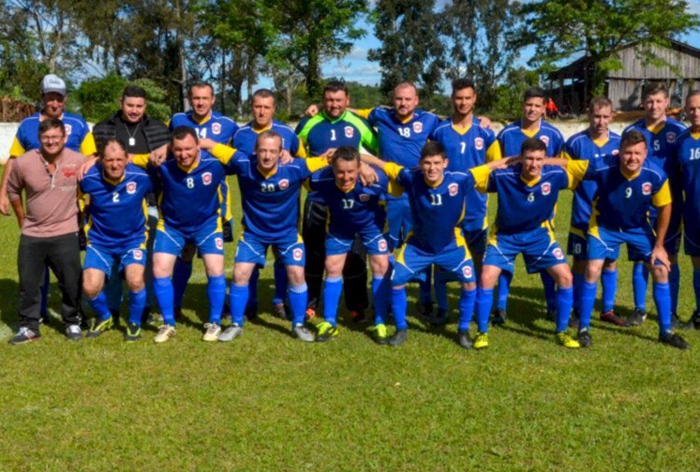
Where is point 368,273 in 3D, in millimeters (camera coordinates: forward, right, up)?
(8005, 211, -420)

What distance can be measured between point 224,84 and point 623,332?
146ft

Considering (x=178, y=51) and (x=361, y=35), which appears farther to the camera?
(x=178, y=51)

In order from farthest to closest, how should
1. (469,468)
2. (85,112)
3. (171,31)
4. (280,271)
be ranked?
1. (171,31)
2. (85,112)
3. (280,271)
4. (469,468)

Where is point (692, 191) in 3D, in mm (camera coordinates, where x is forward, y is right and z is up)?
(5491, 2669, 346)

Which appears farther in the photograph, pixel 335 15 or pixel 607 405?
pixel 335 15

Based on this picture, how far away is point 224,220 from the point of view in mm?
5777

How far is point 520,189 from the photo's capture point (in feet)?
17.3

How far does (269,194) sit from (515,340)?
7.16 ft

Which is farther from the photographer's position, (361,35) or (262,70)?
(262,70)

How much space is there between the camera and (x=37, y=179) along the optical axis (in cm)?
543

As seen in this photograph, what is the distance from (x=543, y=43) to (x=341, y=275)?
2938cm

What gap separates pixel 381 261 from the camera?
565cm

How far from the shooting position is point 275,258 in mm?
5891

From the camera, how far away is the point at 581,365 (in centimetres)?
485

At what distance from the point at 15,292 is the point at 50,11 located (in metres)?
37.3

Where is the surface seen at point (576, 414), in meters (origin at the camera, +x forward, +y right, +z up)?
(4.03, 1.28, -1.01)

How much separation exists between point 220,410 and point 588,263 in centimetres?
300

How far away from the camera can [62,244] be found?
5.53 m

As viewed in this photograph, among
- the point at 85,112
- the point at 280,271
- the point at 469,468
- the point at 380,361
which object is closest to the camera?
the point at 469,468

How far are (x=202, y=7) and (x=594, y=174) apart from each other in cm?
3422

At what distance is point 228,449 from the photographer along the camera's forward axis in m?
3.70

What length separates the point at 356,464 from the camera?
11.5 ft
